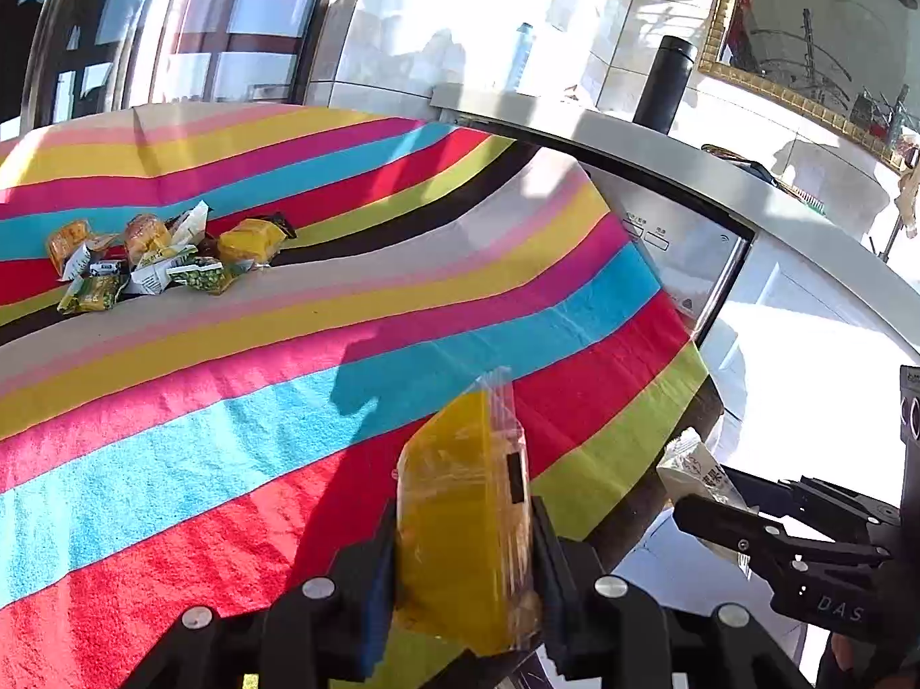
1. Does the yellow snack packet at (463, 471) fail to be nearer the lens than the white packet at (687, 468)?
no
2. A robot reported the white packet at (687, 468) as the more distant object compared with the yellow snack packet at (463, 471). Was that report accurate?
yes
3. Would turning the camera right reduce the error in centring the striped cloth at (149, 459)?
no
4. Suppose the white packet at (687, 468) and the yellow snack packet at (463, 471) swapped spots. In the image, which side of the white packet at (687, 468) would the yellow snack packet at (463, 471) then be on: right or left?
right
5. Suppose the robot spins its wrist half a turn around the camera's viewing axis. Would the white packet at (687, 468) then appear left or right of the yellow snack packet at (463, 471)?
left
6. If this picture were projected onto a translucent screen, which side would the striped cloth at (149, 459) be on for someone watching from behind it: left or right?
right
